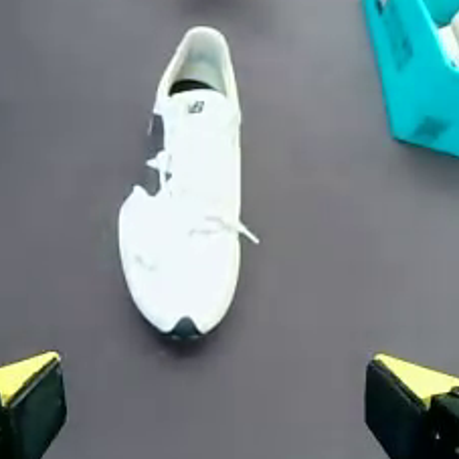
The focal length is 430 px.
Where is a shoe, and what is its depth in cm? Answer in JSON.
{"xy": [180, 227], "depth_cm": 33.9}
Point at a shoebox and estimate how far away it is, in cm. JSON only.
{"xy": [445, 110], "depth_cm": 47.1}
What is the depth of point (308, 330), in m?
0.387
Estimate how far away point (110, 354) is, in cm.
34.6
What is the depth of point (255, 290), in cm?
39.9
